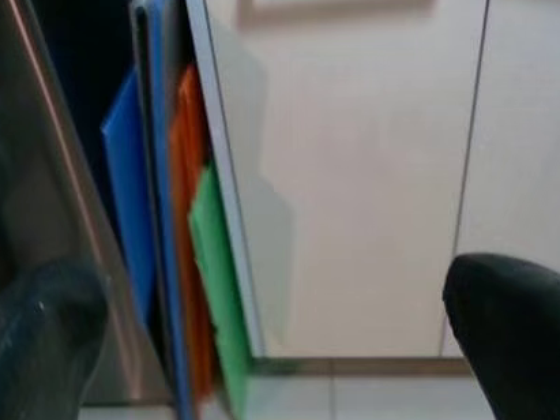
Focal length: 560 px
What is the depth value of pixel (292, 273) in cm? Round it. Answer: 83
Relative to pixel (508, 370), how far back does pixel (158, 287) sit in cm? Round it. Answer: 65
Give an estimate of the distance between pixel (542, 344) and pixel (237, 197). Report lengths in cm. Round it. Answer: 68
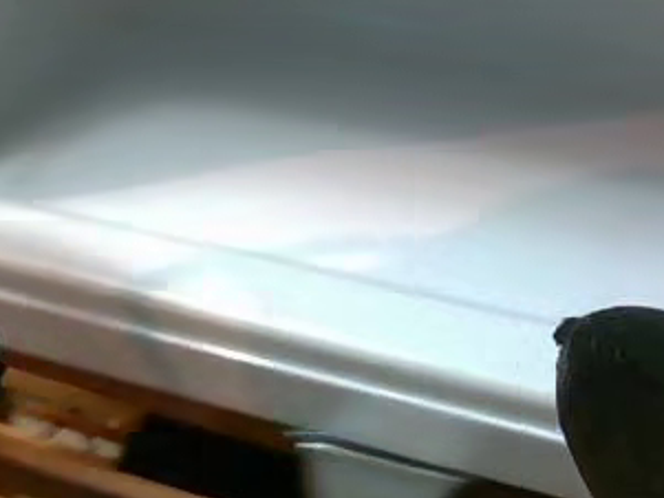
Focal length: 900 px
What is the depth value of pixel (80, 351) in cm? Round it. Answer: 26
Relative to pixel (618, 316), how far back does pixel (23, 197) sit in cm? Round it. Answer: 17
Give an estimate of the distance between pixel (618, 316) and pixel (338, 230). Report lengths in cm. Round it. Answer: 18
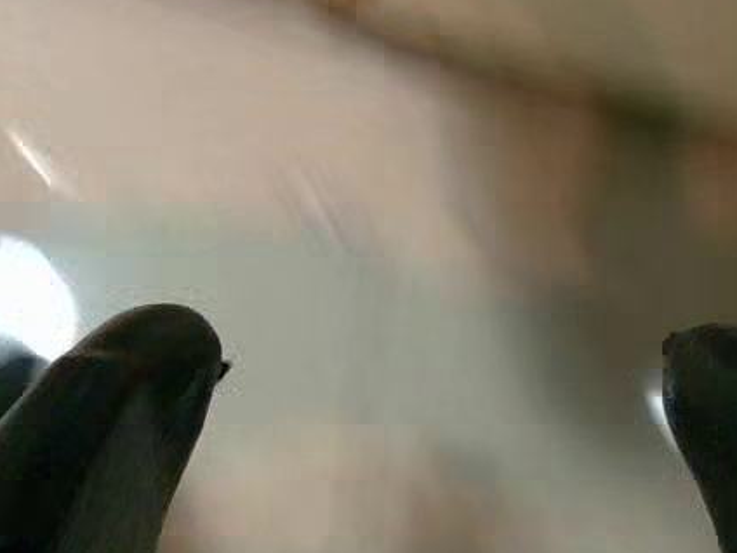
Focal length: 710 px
What is the depth value of pixel (346, 486) in cm? Round it. Answer: 70
Give an estimate of the distance between pixel (527, 357) and pixel (623, 120). Report lengths in cm. Round it. Answer: 31
